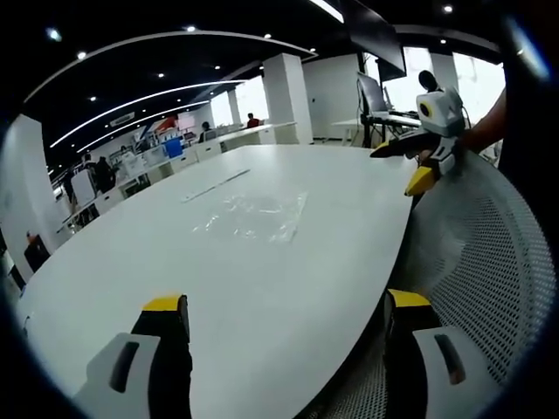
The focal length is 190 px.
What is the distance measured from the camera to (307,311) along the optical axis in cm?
18.9

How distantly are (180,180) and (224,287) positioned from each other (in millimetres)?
796

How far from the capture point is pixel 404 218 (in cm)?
29.7

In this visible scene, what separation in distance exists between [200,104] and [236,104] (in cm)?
160.7

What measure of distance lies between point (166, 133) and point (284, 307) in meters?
6.561

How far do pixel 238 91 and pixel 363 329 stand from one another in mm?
7103

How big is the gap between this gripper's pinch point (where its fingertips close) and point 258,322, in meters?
0.104

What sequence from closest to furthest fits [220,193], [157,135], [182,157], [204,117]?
[220,193] < [182,157] < [157,135] < [204,117]

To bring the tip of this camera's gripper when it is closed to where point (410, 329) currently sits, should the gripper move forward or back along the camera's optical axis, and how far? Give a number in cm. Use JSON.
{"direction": "back", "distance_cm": 6.9}

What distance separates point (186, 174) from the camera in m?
0.940

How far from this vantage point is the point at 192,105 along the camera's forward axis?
5.679 meters

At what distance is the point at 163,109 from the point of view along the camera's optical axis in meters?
4.986

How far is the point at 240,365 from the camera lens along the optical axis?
13.6cm

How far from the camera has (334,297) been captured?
199 mm

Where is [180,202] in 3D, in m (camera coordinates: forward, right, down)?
(0.564, -0.355, -0.025)

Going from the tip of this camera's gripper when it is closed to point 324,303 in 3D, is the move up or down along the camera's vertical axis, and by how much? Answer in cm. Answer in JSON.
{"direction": "down", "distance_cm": 6.1}

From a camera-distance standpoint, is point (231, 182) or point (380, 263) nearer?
point (380, 263)

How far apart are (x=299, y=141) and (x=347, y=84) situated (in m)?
2.158

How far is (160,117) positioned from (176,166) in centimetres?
520.0

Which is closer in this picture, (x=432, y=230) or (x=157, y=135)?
(x=432, y=230)

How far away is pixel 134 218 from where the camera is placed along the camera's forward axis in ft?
1.724

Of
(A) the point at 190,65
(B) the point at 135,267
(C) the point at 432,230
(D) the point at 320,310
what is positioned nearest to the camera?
(D) the point at 320,310

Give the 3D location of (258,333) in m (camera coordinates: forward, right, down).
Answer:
(0.171, -0.029, 0.138)

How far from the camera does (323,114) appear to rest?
15.542ft

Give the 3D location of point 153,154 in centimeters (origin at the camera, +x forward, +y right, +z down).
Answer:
(205.5, -184.9, -78.3)

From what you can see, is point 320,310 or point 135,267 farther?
point 135,267

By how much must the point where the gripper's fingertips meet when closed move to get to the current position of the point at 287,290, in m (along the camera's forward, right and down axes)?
(0.097, 0.008, 0.053)
